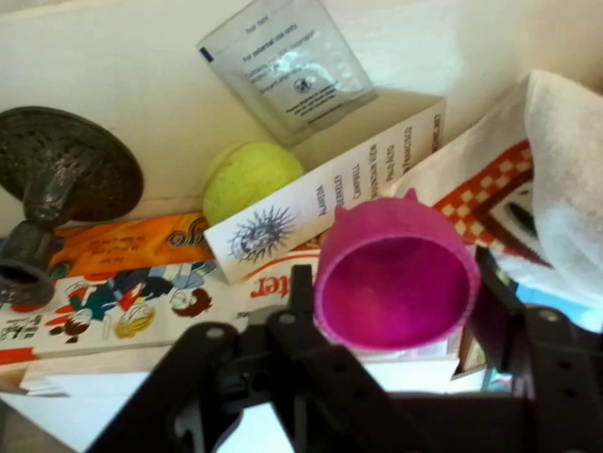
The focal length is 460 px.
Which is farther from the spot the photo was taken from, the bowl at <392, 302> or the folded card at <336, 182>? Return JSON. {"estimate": "folded card"}
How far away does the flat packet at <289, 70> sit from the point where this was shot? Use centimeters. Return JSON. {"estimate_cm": 24.0}
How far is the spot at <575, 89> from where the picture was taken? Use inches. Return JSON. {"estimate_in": 8.4}
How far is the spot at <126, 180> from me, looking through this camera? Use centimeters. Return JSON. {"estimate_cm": 29.7}
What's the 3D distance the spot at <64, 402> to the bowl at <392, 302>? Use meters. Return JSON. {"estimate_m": 0.218}
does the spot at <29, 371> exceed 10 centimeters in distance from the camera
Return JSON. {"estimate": true}
